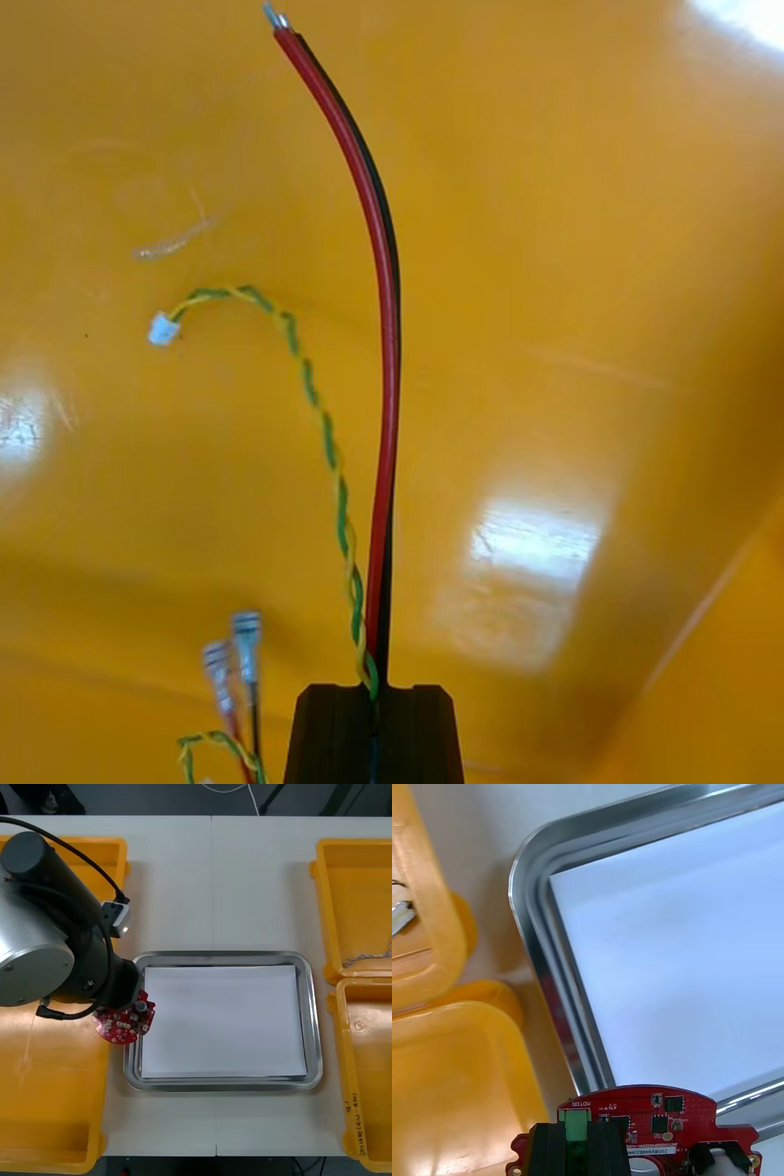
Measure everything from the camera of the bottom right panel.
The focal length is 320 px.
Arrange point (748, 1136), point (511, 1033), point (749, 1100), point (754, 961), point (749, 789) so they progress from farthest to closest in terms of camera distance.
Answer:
point (749, 1100)
point (754, 961)
point (749, 789)
point (511, 1033)
point (748, 1136)

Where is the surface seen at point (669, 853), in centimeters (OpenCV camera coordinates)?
(5.3, -8.3, 21.1)

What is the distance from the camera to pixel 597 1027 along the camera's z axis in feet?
0.766

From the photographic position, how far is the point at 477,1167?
0.254 m

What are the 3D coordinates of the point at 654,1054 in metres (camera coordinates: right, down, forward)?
(0.051, 0.057, 0.247)

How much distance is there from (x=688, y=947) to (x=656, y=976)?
30 millimetres

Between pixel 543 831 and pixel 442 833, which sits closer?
pixel 543 831

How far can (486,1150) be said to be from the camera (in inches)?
9.89

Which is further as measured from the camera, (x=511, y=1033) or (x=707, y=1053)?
(x=707, y=1053)

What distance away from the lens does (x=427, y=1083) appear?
0.230 metres

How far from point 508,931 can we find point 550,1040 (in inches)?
3.31

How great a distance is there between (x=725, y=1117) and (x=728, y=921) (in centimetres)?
15.6

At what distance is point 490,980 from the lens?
0.716ft

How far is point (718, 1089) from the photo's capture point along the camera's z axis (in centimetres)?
26.5

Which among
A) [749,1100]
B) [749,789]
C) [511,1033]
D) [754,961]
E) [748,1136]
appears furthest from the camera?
[749,1100]

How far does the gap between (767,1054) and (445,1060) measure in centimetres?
25.2

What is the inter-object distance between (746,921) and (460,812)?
0.669 feet

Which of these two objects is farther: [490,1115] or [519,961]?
[490,1115]

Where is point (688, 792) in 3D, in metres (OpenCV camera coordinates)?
(0.055, -0.103, 0.177)

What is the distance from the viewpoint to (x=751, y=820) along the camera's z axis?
214 millimetres

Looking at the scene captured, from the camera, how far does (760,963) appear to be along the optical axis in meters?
0.241

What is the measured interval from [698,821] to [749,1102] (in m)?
0.220

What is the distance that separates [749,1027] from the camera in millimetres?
254
